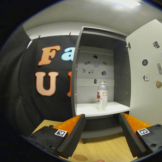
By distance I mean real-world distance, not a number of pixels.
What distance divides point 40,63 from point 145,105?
1.106m

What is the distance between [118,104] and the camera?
0.471 metres

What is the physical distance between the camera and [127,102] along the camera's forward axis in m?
0.389

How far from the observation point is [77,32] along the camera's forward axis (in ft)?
3.149

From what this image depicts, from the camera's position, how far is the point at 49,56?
838 millimetres

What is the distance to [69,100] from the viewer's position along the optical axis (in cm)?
77.9

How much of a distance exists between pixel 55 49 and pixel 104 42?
66.9cm

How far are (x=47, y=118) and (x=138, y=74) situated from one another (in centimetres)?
108.0

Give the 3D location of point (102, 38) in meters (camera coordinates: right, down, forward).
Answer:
(0.144, -0.382, 0.450)

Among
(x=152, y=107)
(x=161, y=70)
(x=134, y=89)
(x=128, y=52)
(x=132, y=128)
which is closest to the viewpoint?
(x=132, y=128)

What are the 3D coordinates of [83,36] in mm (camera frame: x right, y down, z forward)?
(-11, -388, 456)

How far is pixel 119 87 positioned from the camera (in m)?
0.527

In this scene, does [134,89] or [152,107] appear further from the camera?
[134,89]

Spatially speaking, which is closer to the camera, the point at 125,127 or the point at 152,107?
the point at 125,127

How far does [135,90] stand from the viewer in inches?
12.64

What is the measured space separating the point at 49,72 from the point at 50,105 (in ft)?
1.424

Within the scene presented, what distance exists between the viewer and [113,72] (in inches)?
25.80
